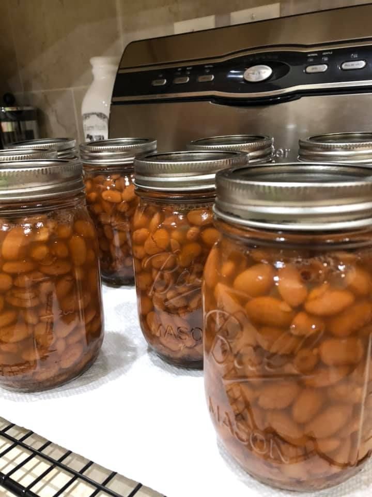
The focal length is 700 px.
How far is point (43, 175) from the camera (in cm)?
41.4
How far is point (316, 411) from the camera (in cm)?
35.2
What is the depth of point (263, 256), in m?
0.35
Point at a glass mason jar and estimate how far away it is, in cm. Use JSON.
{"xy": [174, 246], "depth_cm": 43.8}
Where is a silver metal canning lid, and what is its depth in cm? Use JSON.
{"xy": [183, 170], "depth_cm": 42.1}
